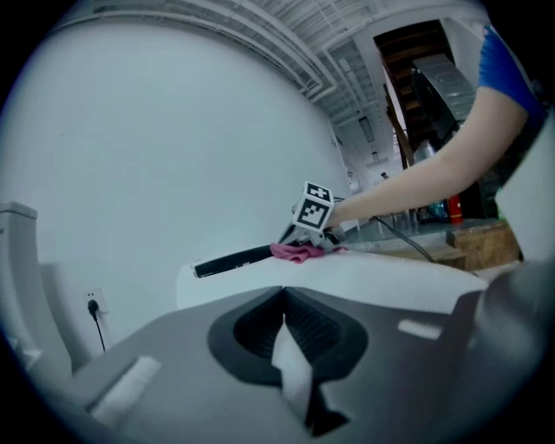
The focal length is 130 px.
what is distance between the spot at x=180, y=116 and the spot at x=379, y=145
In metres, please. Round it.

about 5.03 metres

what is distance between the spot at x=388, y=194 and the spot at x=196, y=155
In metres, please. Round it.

about 0.67 metres

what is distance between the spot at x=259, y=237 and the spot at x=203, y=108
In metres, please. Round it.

about 0.76 metres

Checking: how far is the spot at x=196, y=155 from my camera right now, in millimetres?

about 477 millimetres

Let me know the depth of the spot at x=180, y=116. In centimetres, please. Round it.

about 43 centimetres

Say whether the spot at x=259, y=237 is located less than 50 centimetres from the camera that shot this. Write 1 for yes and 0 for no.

0

